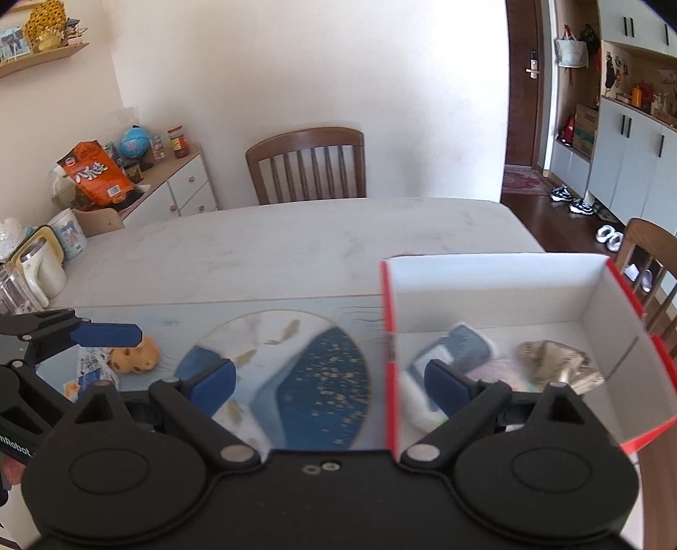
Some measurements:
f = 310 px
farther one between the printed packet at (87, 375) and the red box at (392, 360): the printed packet
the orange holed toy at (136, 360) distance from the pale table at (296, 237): 337mm
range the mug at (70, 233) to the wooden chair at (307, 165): 886mm
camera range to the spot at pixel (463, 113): 1002mm
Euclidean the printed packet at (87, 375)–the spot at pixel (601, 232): 2563mm
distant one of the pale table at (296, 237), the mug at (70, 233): the mug
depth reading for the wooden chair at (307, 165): 1172mm
